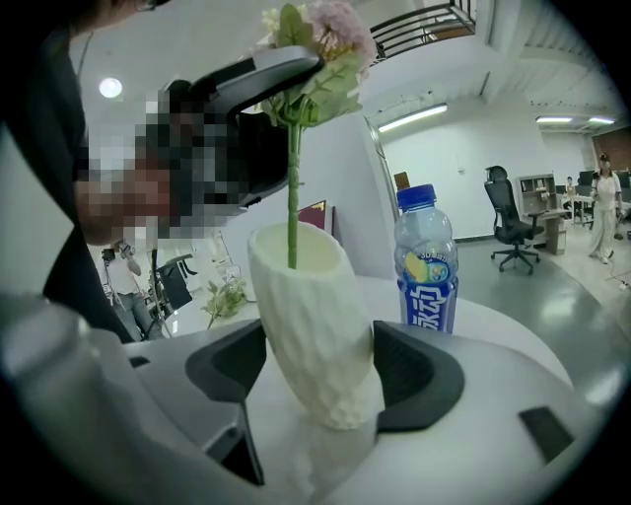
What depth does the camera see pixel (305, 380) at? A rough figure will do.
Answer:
approx. 3 inches
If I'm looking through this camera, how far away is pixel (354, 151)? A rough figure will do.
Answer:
approx. 16 inches
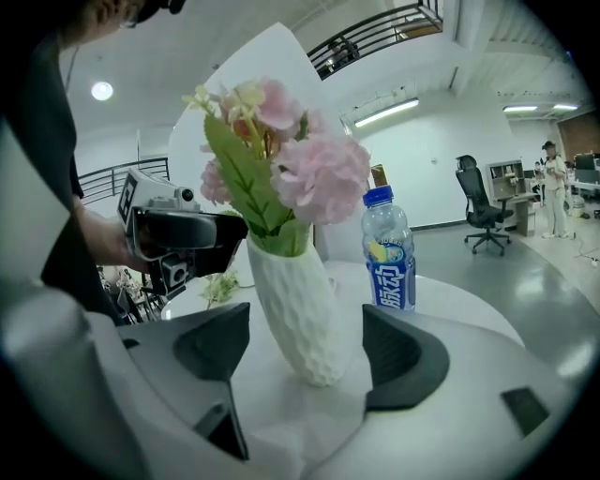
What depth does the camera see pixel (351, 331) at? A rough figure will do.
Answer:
approx. 8 inches
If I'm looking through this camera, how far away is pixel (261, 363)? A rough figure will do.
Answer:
approx. 7 inches
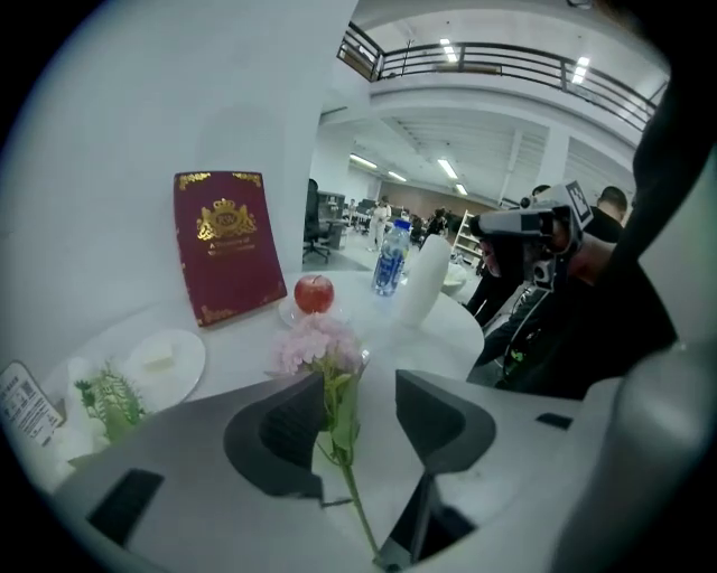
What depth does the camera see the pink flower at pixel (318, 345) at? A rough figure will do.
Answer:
approx. 6 inches
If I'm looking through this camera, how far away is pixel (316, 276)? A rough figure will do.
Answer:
approx. 13 inches
